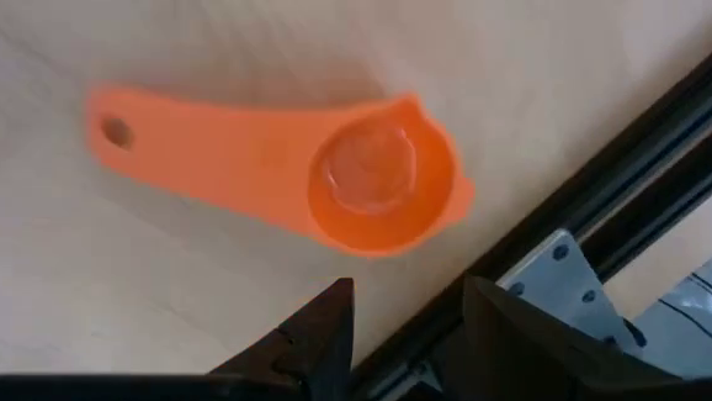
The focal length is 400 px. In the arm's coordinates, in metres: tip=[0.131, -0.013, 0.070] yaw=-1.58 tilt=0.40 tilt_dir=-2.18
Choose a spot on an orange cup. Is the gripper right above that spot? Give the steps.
Orange cup: pixel (341, 173)
Where the gripper would land: (339, 180)
Error right in the picture ≈ 0.002 m
Error up in the picture ≈ 0.003 m
Picture right, in the arm's axes = (cos(yaw), sin(yaw)) = (cos(-1.58), sin(-1.58)) = (-0.009, -1.000)
Picture up, in the arm's axes = (-sin(yaw), cos(yaw)) = (1.000, -0.009)
Move = error right × picture right + error up × picture up = 0.002 × (-0.009, -1.000) + 0.003 × (1.000, -0.009) = (0.003, -0.002) m
New position = tip + move = (0.131, -0.013) + (0.003, -0.002) = (0.134, -0.015) m
Distance to move = √(0.003² + (-0.002)²) = 0.004 m
Lined up (within 0.02 m)? 0.004 < 0.02, so yes
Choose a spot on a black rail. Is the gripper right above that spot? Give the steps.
Black rail: pixel (638, 212)
Where the gripper would land: (339, 180)
Error right in the picture ≈ 0.180 m
Error up in the picture ≈ -0.046 m
Picture right, in the arm's axes = (cos(yaw), sin(yaw)) = (cos(-1.58), sin(-1.58)) = (-0.009, -1.000)
Picture up, in the arm's axes = (-sin(yaw), cos(yaw)) = (1.000, -0.009)
Move = error right × picture right + error up × picture up = 0.180 × (-0.009, -1.000) + (-0.046) × (1.000, -0.009) = (-0.048, -0.180) m
New position = tip + move = (0.131, -0.013) + (-0.048, -0.180) = (0.083, -0.193) m
Distance to move = √((-0.048)² + (-0.180)²) = 0.186 m
Lined up (within 0.02 m)? 0.186 ≥ 0.02, so no
